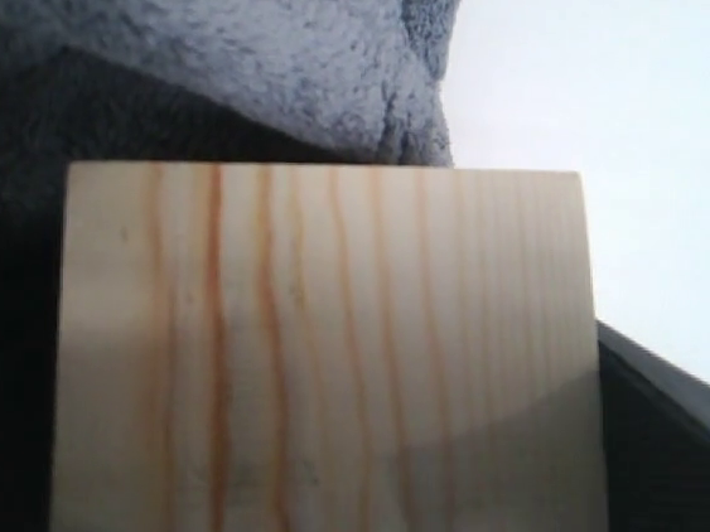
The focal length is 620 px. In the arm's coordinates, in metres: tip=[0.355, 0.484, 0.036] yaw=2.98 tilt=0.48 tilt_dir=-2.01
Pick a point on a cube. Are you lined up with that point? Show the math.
Cube: at (325, 343)
Where the gripper would land: (313, 378)
Gap right in the picture ~ -0.005 m
Gap up in the picture ~ 0.010 m
Picture right, in the arm's axes = (cos(yaw), sin(yaw)) = (cos(2.98), sin(2.98)) = (-0.987, 0.161)
Picture up, in the arm's axes = (-sin(yaw), cos(yaw)) = (-0.161, -0.987)
Move = gap right * picture right + gap up * picture up = -0.005 * (-0.987, 0.161) + 0.010 * (-0.161, -0.987) = (0.003, -0.011) m
New position = tip + move = (0.355, 0.484) + (0.003, -0.011) = (0.358, 0.473) m
Length of the move = sqrt(0.003**2 + (-0.011)**2) = 0.011 m
Lined up (within 0.02 m)? 0.011 < 0.02, so yes
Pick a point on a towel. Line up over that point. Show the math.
Towel: at (218, 28)
Where the gripper would land: (313, 378)
Gap right in the picture ~ -0.021 m
Gap up in the picture ~ 0.053 m
Picture right, in the arm's axes = (cos(yaw), sin(yaw)) = (cos(2.98), sin(2.98)) = (-0.987, 0.161)
Picture up, in the arm's axes = (-sin(yaw), cos(yaw)) = (-0.161, -0.987)
Move = gap right * picture right + gap up * picture up = -0.021 * (-0.987, 0.161) + 0.053 * (-0.161, -0.987) = (0.012, -0.056) m
New position = tip + move = (0.355, 0.484) + (0.012, -0.056) = (0.367, 0.428) m
Length of the move = sqrt(0.012**2 + (-0.056)**2) = 0.057 m
Already lined up (within 0.02 m)? 0.057 >= 0.02, so no
